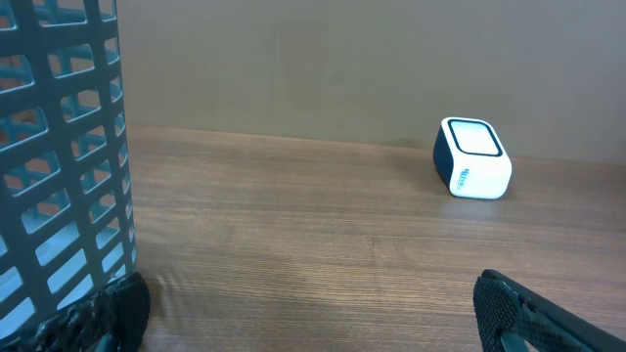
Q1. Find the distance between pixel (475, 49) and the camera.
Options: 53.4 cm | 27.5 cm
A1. 53.4 cm

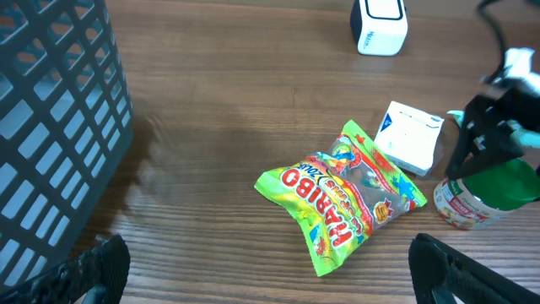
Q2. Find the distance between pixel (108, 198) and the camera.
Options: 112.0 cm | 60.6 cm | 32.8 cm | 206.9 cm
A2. 32.8 cm

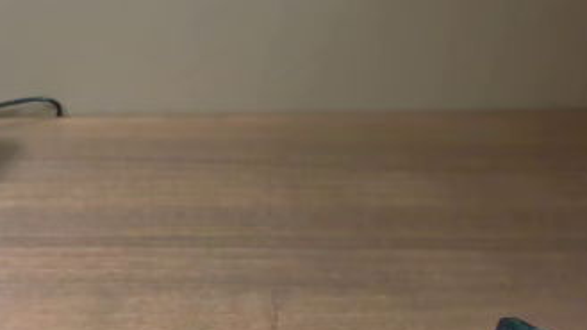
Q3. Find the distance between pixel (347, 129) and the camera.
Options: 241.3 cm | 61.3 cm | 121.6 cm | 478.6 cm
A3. 61.3 cm

